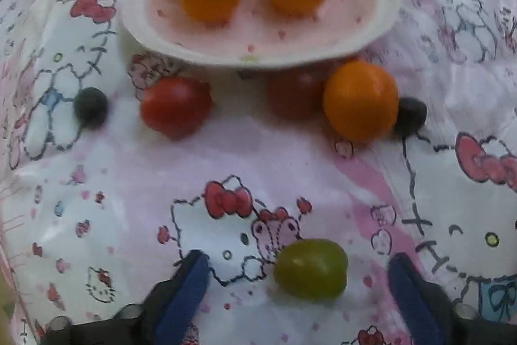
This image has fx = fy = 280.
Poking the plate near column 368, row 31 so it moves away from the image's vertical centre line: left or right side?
left
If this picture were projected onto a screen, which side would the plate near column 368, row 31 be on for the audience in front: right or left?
right
